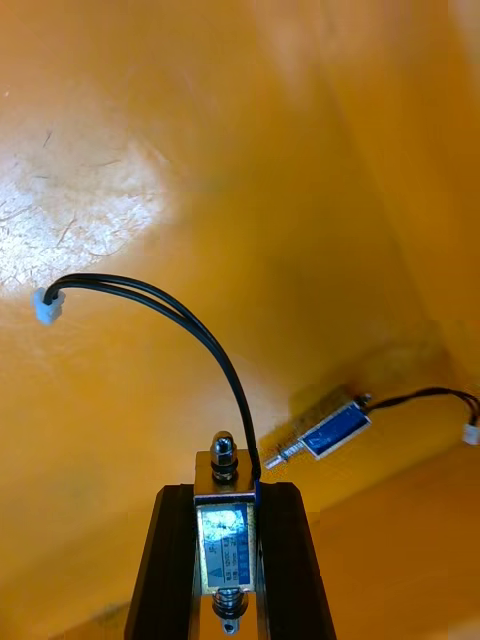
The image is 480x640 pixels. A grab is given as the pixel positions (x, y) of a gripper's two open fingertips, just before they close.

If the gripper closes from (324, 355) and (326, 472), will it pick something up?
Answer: Yes

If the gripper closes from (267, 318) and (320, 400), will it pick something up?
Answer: No

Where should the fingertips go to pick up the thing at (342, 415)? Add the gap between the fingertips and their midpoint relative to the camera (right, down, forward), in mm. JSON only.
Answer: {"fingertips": [[303, 391], [351, 443]], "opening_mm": 39, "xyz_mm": [45, 50, 181]}

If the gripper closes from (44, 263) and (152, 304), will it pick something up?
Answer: No

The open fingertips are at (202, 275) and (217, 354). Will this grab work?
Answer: Yes

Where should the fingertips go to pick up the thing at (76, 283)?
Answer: [[134, 326], [144, 260]]

